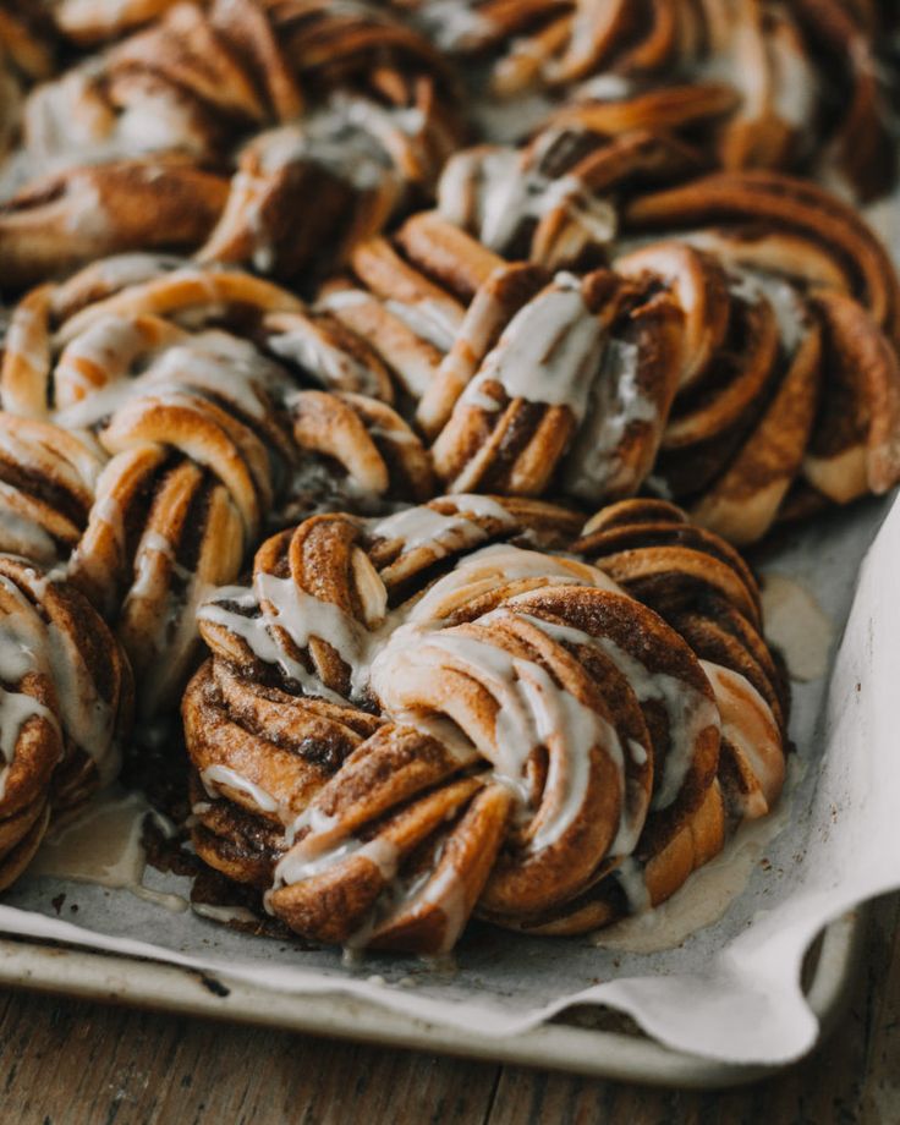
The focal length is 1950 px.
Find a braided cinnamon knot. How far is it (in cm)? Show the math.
Location: (476, 720)
Opposite edges: (192, 750), (779, 691)
Size in the image = √((779 - 192)² + (750 - 691)²) = 590 px
Physical size ≈ 10.5 cm
Distance from the camera = focal length × physical size / size in the image = 1950 × 10.5 / 590 = 34.7 cm
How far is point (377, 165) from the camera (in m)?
0.457
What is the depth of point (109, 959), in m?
0.331
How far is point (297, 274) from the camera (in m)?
0.447
